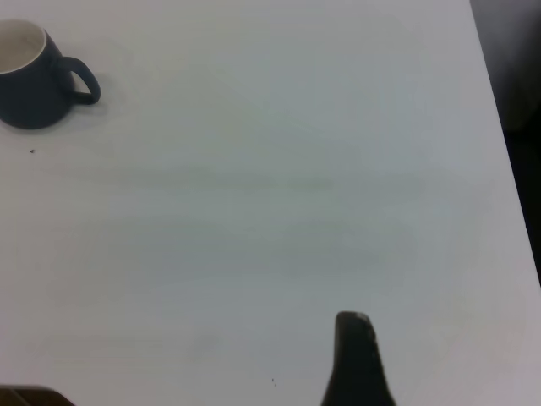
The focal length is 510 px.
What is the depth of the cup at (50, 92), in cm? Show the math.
True span ≈ 9.5 cm
Endpoints: (50, 37), (50, 124)
Span in pixels = 124 - 37 = 87 px
Depth = focal length * true span / span in pixels = 510 * 9.5 / 87 = 55.7 cm
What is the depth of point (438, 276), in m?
0.488
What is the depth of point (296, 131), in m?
0.564
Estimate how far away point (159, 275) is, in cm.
48.7
